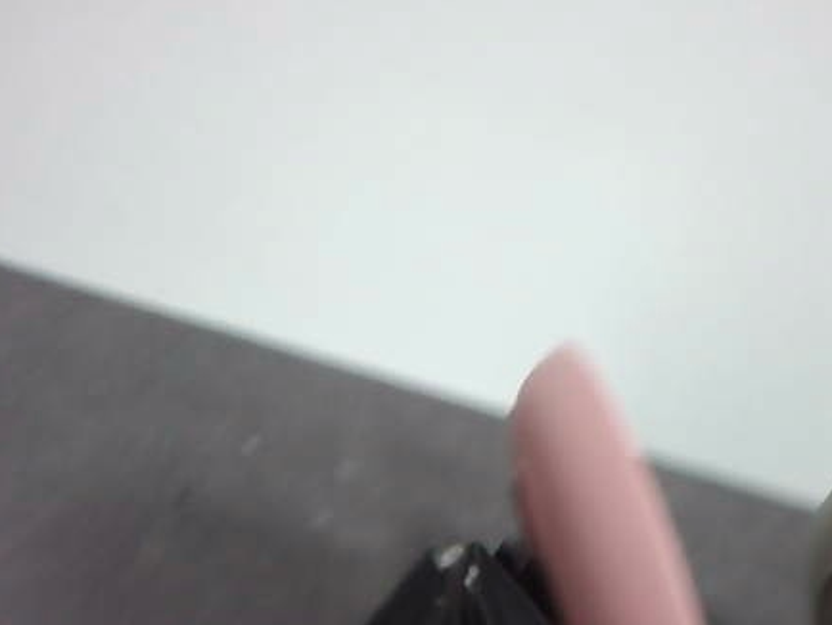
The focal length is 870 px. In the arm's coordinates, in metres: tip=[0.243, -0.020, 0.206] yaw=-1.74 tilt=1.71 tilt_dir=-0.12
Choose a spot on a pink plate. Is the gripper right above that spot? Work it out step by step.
Pink plate: pixel (614, 576)
Going straight down, the gripper lands: below the picture
Gap right in the picture ≈ 0.048 m
Gap up in the picture ≈ 0.081 m
Picture right, in the arm's axes = (cos(yaw), sin(yaw)) = (cos(-1.74), sin(-1.74)) = (-0.168, -0.986)
Picture up, in the arm's axes = (-sin(yaw), cos(yaw)) = (0.986, -0.168)
Move = gap right × picture right + gap up × picture up = 0.048 × (-0.168, -0.986) + 0.081 × (0.986, -0.168) = (0.072, -0.061) m
Target = tip + move = (0.243, -0.020) + (0.072, -0.061) = (0.315, -0.081) m
Length of the move = √(0.072² + (-0.061)²) = 0.094 m
Lined up (within 0.02 m)? 0.094 ≥ 0.02, so no
